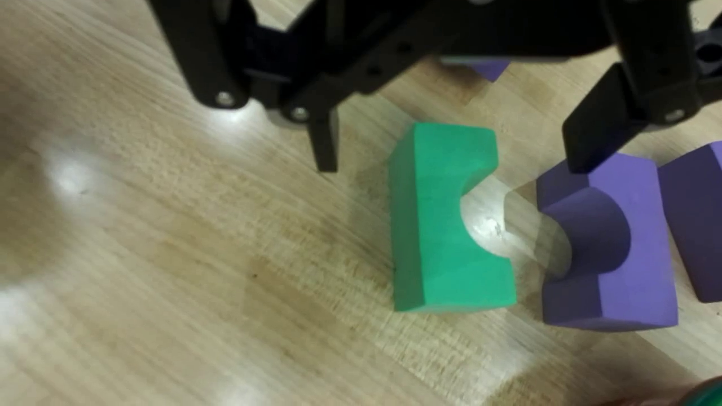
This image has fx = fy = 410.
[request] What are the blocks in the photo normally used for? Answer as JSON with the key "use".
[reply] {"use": "building and stacking in play"}
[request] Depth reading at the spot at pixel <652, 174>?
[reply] 18.4 cm
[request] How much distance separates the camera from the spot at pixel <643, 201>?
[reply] 17.8 cm
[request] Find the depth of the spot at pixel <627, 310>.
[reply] 16.3 cm
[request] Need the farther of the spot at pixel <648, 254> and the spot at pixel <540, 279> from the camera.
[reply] the spot at pixel <540, 279>
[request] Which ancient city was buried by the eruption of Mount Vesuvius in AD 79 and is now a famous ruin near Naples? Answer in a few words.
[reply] Pompeii
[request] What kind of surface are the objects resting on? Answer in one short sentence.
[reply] They are resting on a light wood-grain surface.
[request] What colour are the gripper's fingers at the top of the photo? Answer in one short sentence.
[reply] The gripper's fingers are black.
